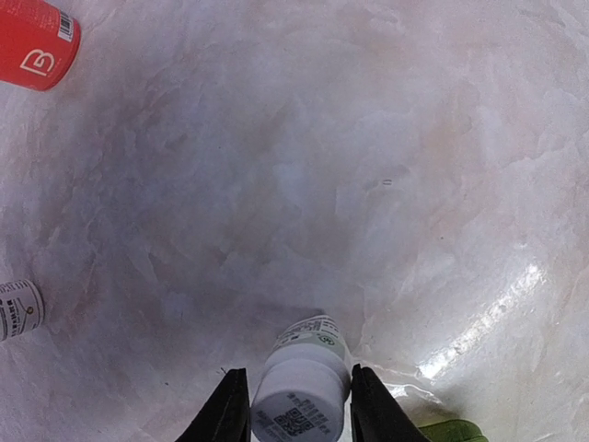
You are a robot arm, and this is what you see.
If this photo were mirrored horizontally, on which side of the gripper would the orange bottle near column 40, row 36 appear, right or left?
Right.

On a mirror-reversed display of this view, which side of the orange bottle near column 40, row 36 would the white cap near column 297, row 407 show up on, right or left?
Left.

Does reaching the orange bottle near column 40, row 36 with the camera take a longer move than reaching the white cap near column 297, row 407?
Yes.

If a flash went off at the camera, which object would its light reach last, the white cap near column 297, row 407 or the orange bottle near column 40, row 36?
The orange bottle.

